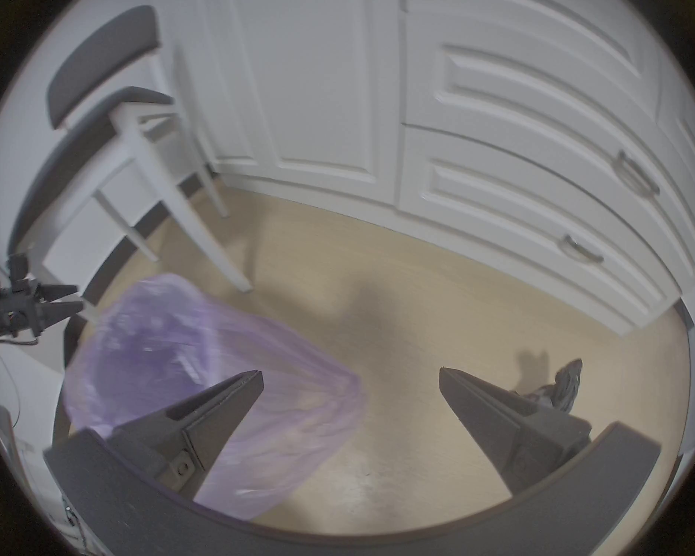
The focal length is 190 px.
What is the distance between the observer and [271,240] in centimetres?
51.7

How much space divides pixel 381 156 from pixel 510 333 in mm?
445

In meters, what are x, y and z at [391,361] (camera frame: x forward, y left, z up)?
(0.320, -0.078, -0.148)

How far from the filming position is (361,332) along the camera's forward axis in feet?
1.169

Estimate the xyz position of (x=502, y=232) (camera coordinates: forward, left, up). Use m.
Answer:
(0.314, -0.309, 0.090)

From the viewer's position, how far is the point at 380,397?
289mm

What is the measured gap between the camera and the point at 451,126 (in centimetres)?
22.8

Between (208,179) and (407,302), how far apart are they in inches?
26.69

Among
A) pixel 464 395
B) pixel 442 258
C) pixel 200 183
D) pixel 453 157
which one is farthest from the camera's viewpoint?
pixel 200 183

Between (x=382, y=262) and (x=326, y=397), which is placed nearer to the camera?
(x=326, y=397)

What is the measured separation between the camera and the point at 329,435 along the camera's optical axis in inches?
10.17

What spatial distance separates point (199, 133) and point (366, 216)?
28.65 inches

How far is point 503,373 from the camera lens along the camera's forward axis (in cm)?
27.7

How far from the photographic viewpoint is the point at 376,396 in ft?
0.951

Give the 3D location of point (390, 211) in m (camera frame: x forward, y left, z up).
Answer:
(0.446, -0.104, 0.160)

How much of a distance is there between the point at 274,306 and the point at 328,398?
218 millimetres

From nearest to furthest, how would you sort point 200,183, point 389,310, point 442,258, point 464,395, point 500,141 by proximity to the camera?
point 464,395, point 500,141, point 389,310, point 442,258, point 200,183

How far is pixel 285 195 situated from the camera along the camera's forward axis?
60.2 centimetres

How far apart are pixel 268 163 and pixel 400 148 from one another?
1.323 feet

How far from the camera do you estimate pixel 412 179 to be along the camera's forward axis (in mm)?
342

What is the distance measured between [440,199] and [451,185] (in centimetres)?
3.9

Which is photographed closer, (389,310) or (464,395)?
(464,395)
